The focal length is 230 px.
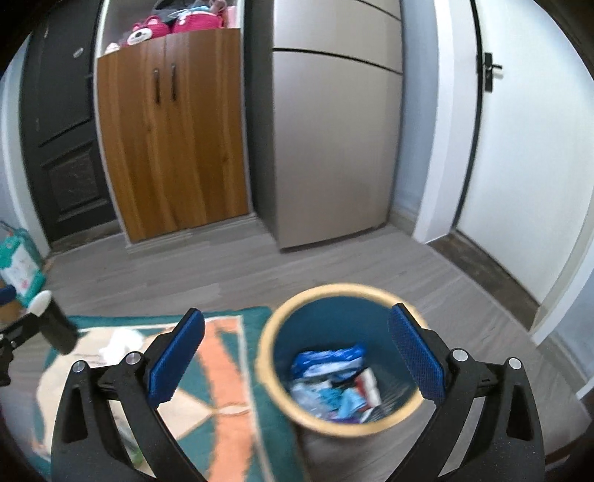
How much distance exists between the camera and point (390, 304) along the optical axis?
14.14 inches

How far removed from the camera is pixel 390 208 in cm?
111.8

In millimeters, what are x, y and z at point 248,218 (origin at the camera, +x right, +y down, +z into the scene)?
(-228, -122, 1042)

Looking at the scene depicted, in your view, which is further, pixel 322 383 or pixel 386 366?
pixel 322 383

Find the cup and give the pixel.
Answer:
(41, 302)

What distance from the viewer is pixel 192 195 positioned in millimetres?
862

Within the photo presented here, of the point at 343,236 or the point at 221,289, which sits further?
the point at 343,236

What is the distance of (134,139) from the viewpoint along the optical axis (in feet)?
2.077

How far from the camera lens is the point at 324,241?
38.98 inches

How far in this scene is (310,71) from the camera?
22.34 inches

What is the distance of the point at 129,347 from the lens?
28.6 cm

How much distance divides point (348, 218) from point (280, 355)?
2.338ft

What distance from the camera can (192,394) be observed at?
247mm

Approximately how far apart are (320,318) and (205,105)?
2.680 ft

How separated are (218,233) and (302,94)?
691 mm

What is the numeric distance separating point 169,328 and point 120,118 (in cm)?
79.2

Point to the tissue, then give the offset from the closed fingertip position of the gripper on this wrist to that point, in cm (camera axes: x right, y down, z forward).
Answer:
(120,341), offset (-31.2, 13.3, 15.7)

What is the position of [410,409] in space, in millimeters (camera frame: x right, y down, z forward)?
(138, 201, 200)

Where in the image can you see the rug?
[222,374]

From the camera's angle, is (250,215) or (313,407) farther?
(250,215)
